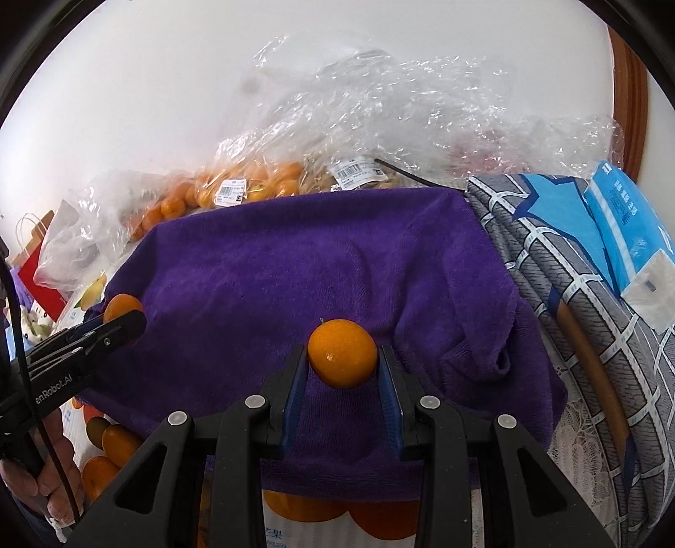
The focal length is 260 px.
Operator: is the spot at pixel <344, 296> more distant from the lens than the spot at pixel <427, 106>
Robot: nope
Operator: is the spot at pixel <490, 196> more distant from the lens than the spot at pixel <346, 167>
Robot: nope
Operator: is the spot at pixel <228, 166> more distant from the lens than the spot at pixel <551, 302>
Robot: yep
